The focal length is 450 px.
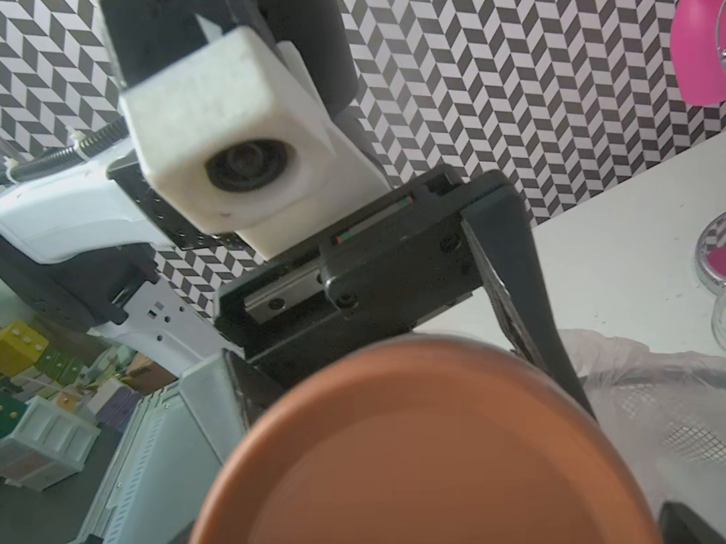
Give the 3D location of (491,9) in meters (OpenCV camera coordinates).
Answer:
(0.174, -0.326, 0.589)

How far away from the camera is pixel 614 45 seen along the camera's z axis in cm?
61.3

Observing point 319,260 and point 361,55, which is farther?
point 361,55

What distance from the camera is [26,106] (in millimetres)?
648

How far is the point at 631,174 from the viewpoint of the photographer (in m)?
0.725

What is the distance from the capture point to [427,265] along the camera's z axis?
0.487ft

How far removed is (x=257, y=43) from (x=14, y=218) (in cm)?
33.3

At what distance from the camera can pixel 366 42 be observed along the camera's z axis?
0.613m

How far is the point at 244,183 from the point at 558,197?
0.747 metres

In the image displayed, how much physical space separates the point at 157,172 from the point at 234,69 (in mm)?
24

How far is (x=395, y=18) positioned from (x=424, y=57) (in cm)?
6.1

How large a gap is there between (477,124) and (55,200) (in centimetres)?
55.1

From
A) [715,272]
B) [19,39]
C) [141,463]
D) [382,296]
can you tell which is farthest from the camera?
[141,463]

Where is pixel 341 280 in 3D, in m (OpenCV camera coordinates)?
(-0.006, 0.003, 0.146)

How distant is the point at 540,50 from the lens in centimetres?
61.8

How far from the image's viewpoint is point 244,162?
9.8cm

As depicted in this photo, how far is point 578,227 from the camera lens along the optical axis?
68.2cm

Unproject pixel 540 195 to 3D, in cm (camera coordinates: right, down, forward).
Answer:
(30.6, -12.2, 74.3)

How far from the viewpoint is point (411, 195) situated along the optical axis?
157mm

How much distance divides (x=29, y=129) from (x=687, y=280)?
2.921ft

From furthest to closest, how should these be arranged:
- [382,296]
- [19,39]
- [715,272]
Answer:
[19,39] > [715,272] > [382,296]

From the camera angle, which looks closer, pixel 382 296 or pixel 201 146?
pixel 201 146

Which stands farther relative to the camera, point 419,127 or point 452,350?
point 419,127
